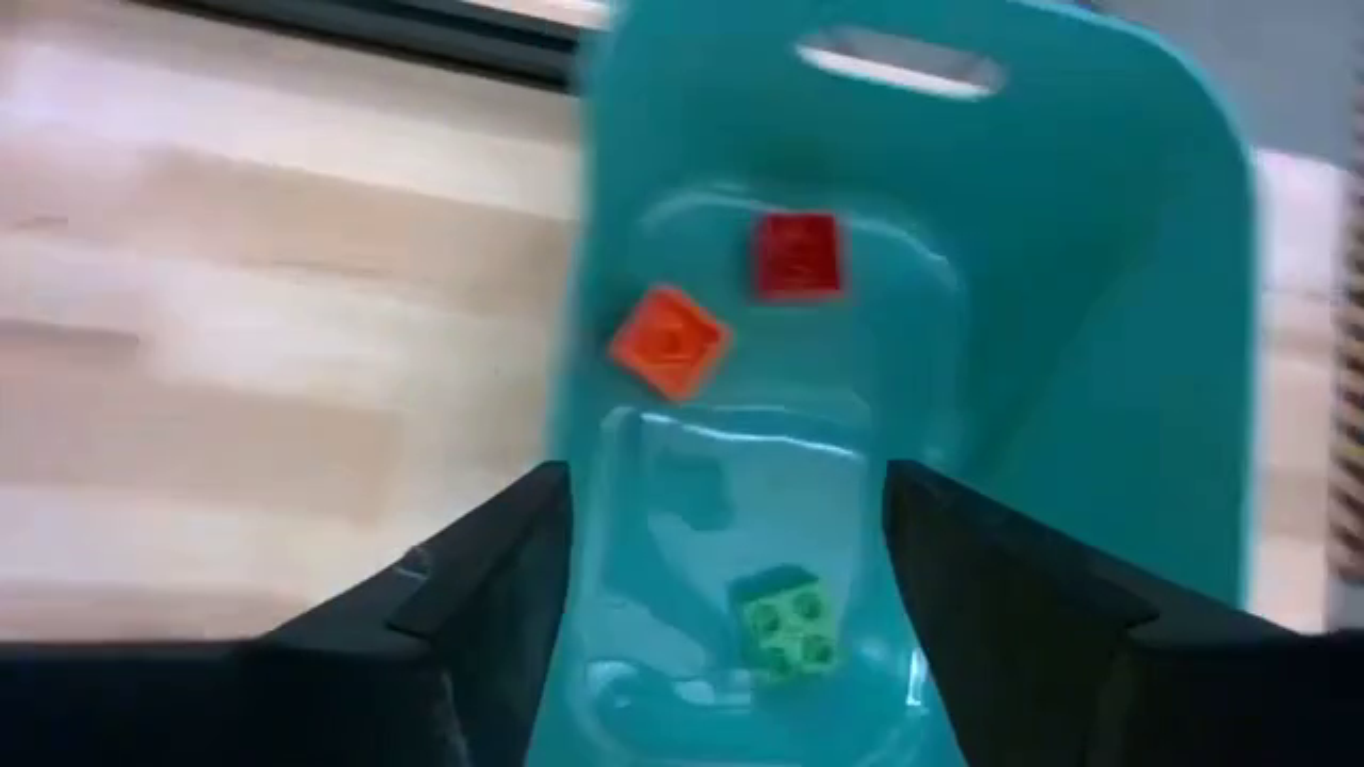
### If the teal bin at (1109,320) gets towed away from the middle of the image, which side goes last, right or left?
left

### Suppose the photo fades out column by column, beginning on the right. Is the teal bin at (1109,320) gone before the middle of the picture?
yes

